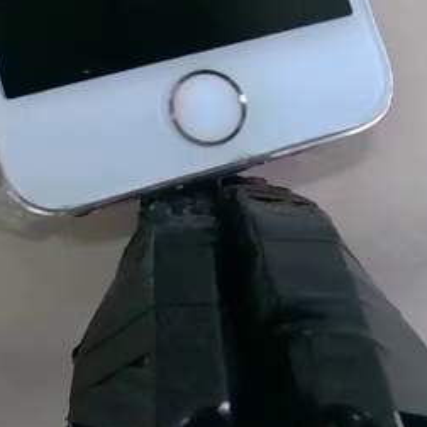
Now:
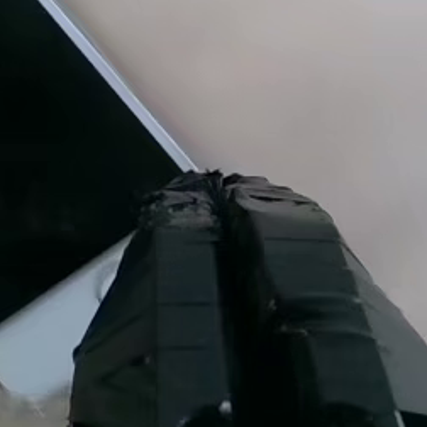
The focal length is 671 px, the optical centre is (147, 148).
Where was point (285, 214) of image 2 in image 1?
on the gripper
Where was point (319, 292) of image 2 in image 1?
on the gripper
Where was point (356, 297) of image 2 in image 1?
on the gripper
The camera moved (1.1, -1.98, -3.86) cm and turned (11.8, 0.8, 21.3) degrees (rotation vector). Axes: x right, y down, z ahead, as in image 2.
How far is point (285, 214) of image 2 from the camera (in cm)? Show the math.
Same point in image 1: it moves with the camera, so can't triangulate
Depth by eye ≈ 7.7 cm
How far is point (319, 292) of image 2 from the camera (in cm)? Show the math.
Same point in image 1: it moves with the camera, so can't triangulate
Depth by eye ≈ 6.5 cm
